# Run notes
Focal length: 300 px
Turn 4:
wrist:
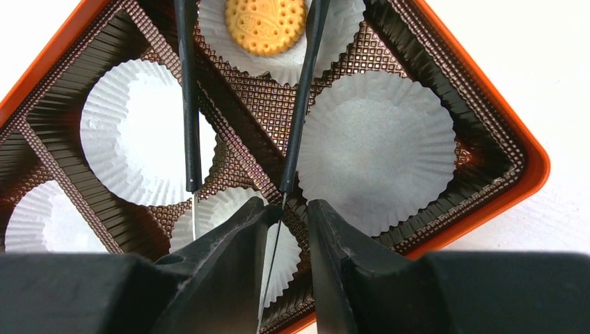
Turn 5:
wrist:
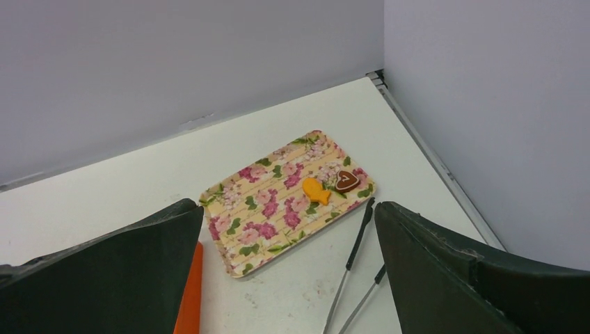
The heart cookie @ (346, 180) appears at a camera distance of 22.0 in.
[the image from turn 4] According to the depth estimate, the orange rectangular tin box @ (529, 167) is 5.0 in from the camera.
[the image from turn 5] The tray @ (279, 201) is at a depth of 22.5 in.
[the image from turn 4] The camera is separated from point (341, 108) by 6.9 in.
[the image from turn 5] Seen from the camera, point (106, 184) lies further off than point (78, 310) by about 26.2 in.
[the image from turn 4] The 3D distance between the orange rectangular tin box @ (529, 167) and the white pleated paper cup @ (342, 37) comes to 4.2 in.
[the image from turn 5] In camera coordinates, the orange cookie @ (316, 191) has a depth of 21.8 in.
